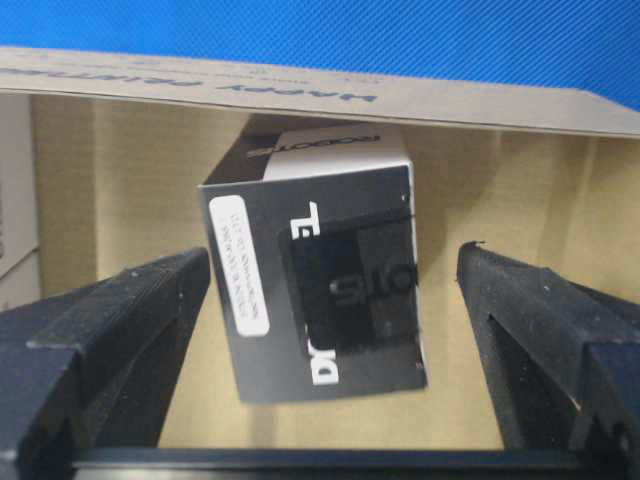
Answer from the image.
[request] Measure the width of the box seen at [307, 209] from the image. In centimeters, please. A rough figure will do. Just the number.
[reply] 5
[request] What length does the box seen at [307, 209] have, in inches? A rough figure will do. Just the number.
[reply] 3
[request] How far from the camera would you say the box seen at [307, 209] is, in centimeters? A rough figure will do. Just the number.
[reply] 15
